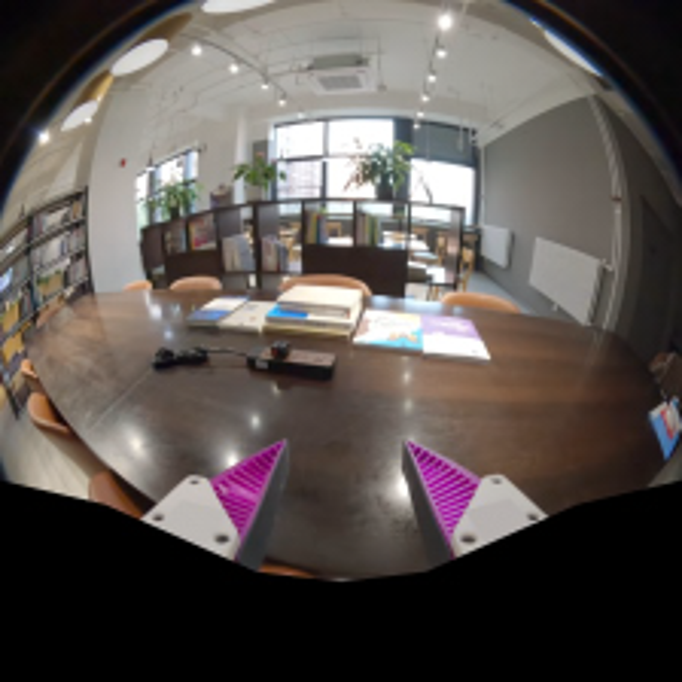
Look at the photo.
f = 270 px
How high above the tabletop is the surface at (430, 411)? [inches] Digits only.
0.0

